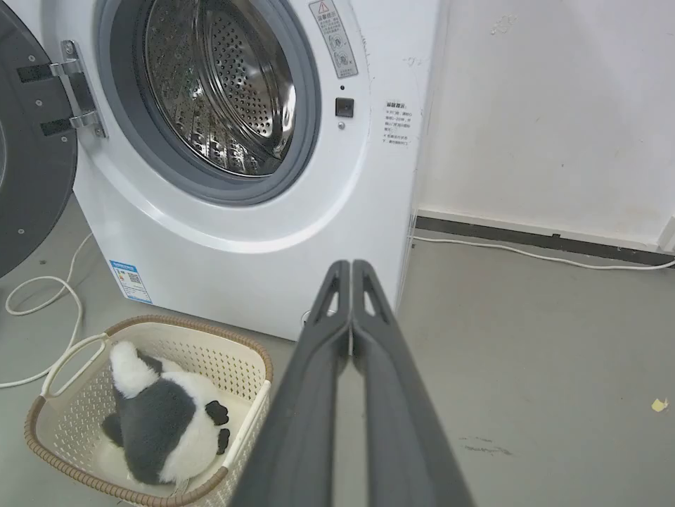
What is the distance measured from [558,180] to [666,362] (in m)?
0.47

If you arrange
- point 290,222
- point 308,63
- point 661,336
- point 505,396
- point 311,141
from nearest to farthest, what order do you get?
point 308,63
point 311,141
point 290,222
point 505,396
point 661,336

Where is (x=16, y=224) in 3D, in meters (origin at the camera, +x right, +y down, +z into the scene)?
(-0.472, -0.042, 0.492)

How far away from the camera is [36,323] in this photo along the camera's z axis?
761mm

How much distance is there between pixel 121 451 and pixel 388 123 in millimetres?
623

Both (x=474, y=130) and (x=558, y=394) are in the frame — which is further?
(x=474, y=130)

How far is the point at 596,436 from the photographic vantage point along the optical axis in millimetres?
565

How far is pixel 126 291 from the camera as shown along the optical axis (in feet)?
2.50

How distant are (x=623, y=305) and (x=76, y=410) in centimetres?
112.3

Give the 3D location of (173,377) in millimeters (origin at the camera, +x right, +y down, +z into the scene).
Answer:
(-250, 188, 521)

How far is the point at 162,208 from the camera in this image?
600 millimetres

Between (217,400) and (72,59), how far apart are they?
539mm

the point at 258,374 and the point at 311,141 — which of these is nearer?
the point at 311,141

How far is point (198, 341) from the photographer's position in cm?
57.6

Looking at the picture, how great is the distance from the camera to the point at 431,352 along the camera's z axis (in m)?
0.71

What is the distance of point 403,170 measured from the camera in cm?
41.3

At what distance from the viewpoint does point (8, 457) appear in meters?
0.53

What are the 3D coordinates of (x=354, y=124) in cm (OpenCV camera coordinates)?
(2.0, -15.7, 41.6)

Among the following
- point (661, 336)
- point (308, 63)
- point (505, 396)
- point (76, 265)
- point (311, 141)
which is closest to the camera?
point (308, 63)

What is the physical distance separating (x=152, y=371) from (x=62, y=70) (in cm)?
45.4

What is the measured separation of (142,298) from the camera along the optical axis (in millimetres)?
759

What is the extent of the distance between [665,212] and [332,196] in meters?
0.92

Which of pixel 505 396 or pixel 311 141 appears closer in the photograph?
pixel 311 141
